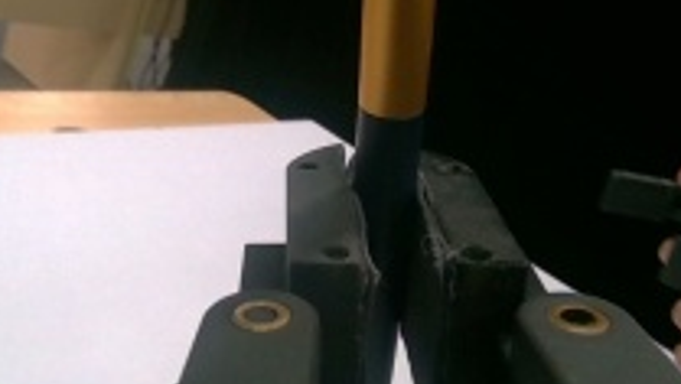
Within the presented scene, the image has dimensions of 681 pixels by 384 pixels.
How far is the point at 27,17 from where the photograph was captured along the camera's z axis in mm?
1686

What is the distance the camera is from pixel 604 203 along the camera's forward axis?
43.7 cm

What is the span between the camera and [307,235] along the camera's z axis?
0.09 meters

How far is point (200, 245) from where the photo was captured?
0.41m

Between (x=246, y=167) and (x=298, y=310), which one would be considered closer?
(x=298, y=310)

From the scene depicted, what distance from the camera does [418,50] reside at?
89mm

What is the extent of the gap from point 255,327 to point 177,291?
30.1cm

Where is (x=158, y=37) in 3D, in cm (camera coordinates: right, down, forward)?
(-50.3, -42.5, 192.5)

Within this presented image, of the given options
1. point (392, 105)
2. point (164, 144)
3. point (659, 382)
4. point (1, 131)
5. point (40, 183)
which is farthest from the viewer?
point (164, 144)

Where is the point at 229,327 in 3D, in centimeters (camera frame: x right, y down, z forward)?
(-1.1, 1.4, 7.1)

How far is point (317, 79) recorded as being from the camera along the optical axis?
4.708 feet

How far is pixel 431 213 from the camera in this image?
0.305 ft

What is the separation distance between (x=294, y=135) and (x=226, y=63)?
3.209 ft

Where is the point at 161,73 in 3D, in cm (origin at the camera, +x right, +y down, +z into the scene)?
(-51.3, -33.9, 199.7)

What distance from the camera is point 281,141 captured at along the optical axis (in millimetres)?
608

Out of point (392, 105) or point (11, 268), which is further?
point (11, 268)

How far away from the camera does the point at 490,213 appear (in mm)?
93

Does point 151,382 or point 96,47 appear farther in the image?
point 96,47

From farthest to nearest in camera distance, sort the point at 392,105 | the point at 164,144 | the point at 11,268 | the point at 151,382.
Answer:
the point at 164,144 > the point at 11,268 > the point at 151,382 > the point at 392,105

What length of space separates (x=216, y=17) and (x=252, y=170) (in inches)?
43.37

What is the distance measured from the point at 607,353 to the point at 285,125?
0.59 meters

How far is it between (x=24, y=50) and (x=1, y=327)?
2111mm

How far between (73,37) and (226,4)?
595 millimetres
